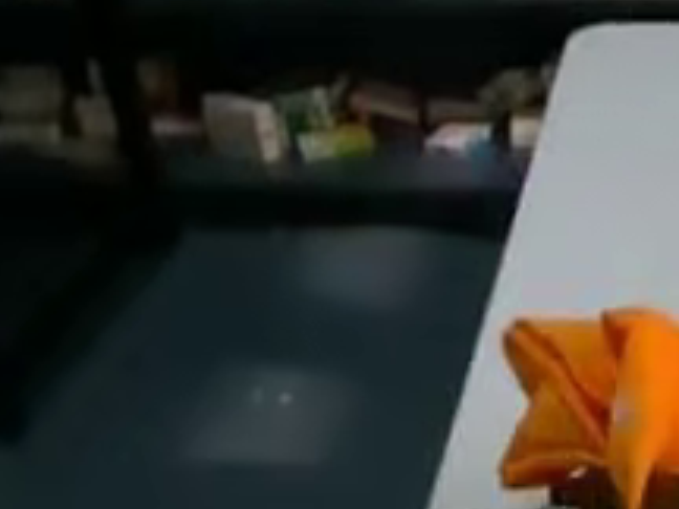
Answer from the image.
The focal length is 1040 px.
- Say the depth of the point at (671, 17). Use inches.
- About 67.1 in from the camera.
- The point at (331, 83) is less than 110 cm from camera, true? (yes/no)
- no
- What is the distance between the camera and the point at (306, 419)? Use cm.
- Somewhere near 163.9 cm.
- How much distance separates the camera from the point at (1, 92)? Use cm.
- Depth: 224.1 cm.
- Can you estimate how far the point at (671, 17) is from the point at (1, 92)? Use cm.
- approx 133.0 cm
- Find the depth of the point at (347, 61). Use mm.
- The camera is 2082 mm from the point at (347, 61).
